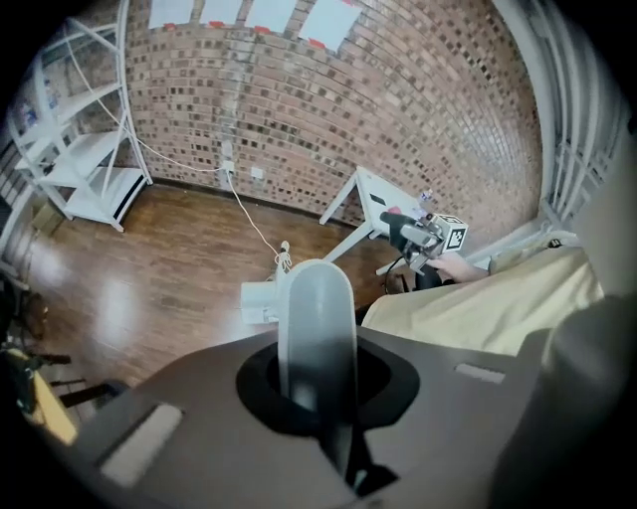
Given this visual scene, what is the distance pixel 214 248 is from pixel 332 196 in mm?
1128

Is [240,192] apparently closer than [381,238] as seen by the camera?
Yes

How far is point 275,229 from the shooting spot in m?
1.38

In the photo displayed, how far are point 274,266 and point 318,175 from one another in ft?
2.79

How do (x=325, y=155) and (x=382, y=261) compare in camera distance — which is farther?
(x=382, y=261)

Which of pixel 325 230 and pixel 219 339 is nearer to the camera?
pixel 219 339

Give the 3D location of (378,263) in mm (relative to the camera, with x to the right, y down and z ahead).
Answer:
(703, 186, 1807)

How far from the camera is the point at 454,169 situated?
3.356ft

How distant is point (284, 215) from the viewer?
1490mm

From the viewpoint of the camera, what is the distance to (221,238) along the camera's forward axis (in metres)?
1.11

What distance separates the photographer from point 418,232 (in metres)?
0.27

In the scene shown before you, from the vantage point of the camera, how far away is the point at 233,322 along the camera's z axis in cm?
89.7

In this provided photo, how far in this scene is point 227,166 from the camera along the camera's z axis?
1.00 metres

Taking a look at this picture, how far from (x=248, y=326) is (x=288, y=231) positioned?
0.90 metres

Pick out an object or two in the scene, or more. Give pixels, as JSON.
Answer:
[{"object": "rounded handle", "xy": [317, 318]}, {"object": "pan", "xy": [261, 300]}]

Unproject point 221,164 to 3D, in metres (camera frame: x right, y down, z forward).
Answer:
(-0.809, -0.680, 0.980)

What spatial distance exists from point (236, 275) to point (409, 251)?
114.0cm

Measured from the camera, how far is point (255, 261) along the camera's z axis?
1.16m
